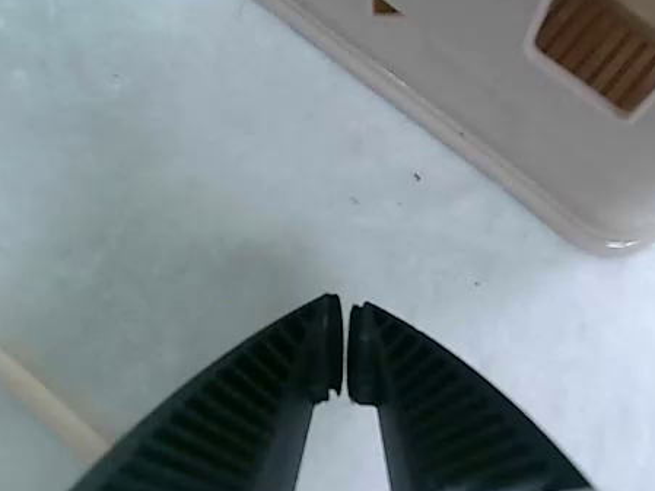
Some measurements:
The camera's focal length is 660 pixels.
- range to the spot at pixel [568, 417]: 15.9 centimetres
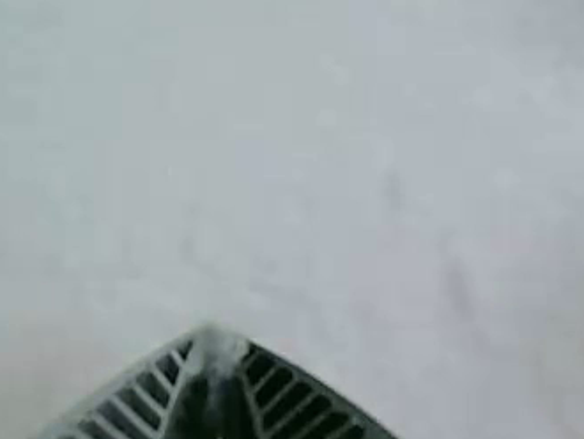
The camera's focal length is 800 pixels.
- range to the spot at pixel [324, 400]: 11.0 centimetres
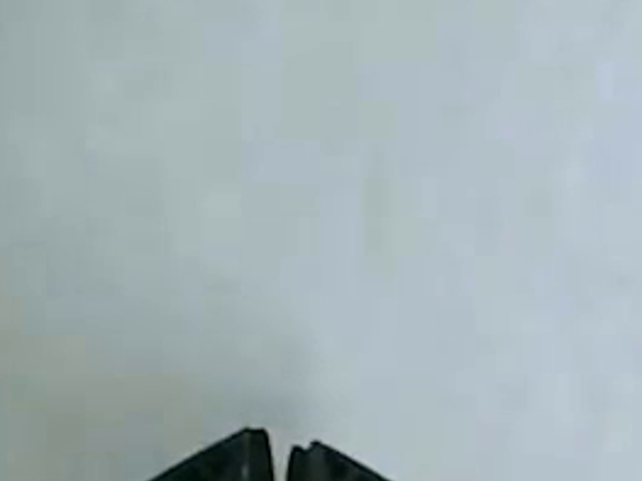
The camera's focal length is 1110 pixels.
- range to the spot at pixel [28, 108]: 14.3 centimetres
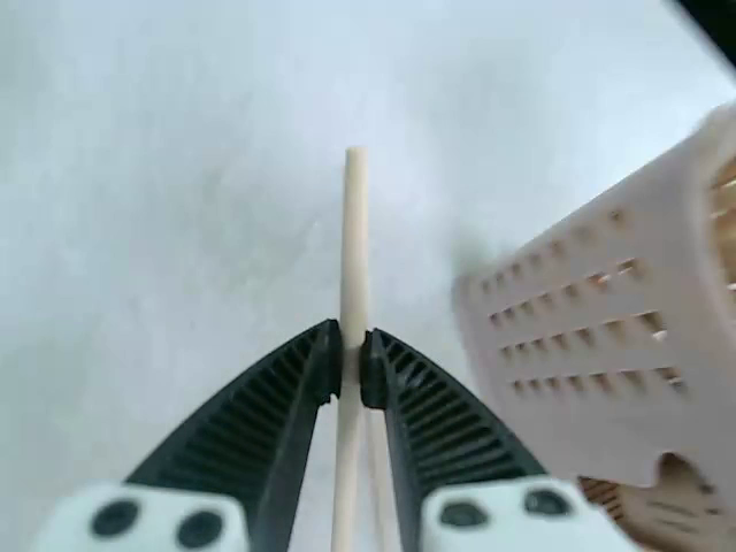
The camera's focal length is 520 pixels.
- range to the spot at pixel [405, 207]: 28.0 centimetres
